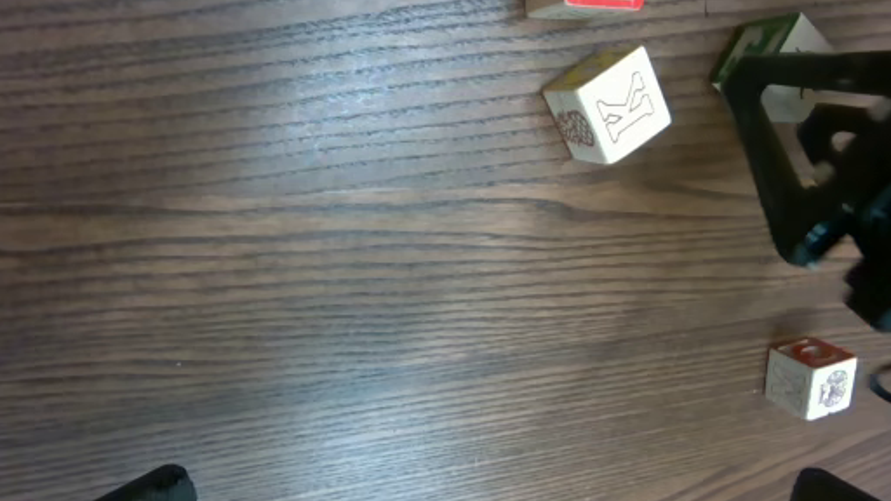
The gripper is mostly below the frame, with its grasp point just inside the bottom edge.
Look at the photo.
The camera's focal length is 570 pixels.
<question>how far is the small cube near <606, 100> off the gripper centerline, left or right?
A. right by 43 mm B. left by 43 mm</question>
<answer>A.</answer>
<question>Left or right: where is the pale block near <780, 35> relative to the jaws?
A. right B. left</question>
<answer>A.</answer>
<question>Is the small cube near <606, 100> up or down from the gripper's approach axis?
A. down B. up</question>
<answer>B.</answer>
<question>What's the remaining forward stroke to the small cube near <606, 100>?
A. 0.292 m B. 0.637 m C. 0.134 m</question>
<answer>C.</answer>
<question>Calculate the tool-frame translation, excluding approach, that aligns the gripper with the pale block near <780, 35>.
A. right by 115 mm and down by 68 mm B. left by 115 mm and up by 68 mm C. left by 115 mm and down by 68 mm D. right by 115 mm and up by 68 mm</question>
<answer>D.</answer>
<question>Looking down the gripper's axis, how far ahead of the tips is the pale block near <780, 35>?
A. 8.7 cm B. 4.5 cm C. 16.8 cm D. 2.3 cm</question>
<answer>C.</answer>
